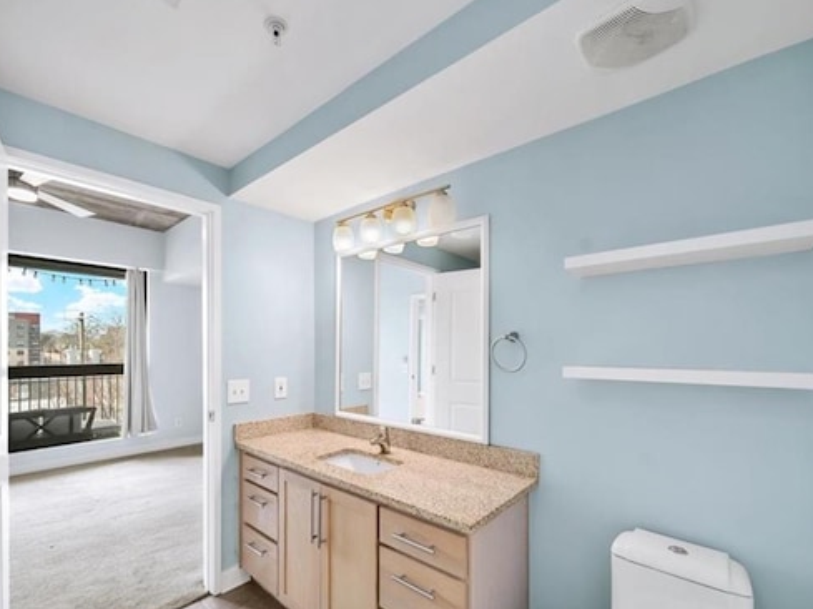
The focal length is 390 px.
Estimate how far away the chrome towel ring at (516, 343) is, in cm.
172.2
